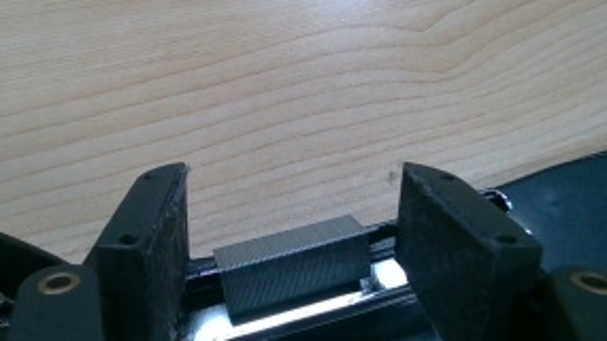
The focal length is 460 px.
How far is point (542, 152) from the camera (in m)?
0.171
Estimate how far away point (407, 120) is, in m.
0.179
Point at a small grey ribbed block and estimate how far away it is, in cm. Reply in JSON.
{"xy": [294, 267], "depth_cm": 10.5}
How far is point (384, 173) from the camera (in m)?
0.167
